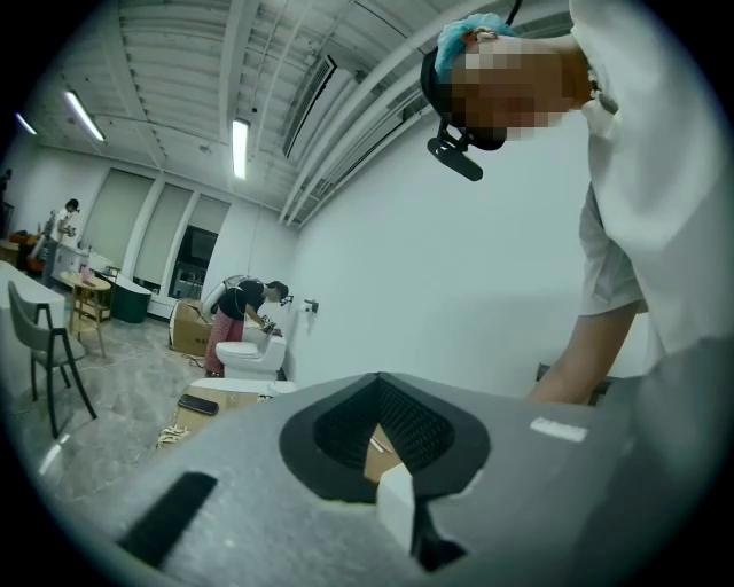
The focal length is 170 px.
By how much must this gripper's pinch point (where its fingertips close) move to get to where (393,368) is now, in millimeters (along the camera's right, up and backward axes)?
(89, -287, -604)

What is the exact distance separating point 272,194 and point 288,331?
106.85 inches

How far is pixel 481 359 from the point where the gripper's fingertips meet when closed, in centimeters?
50.1

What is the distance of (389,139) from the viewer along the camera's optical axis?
1173mm

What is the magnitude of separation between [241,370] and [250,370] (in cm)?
10.5

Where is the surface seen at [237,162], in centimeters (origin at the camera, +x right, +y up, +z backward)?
(-184.4, 177.9, -169.4)

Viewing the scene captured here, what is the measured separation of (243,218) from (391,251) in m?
3.737

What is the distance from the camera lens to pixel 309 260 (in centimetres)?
224.8

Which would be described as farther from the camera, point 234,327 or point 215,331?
point 234,327

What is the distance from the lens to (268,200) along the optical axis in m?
3.074

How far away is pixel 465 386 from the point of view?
46.8cm

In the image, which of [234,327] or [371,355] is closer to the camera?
[371,355]

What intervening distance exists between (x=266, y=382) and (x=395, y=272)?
3.910ft

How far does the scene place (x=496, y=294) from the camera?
1.543ft

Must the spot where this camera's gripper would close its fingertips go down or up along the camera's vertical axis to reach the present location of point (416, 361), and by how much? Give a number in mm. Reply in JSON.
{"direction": "down", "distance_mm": 224}

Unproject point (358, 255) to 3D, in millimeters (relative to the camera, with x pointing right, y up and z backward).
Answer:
(-95, 255, -1214)

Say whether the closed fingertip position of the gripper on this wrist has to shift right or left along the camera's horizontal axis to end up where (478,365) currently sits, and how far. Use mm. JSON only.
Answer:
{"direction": "right", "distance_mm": 320}

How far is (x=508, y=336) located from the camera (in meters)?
0.412

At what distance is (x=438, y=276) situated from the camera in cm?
66.0

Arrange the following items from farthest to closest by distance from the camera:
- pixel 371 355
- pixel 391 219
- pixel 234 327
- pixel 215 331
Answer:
1. pixel 234 327
2. pixel 215 331
3. pixel 391 219
4. pixel 371 355

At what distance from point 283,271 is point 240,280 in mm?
1685

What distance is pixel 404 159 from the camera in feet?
3.520

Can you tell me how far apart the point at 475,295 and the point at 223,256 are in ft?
13.406

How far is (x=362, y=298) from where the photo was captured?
1030 millimetres

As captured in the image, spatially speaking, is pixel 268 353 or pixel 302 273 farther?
pixel 302 273

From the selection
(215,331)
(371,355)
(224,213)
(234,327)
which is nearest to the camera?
(371,355)

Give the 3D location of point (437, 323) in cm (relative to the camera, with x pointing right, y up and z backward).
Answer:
(24.4, -12.3, -61.2)
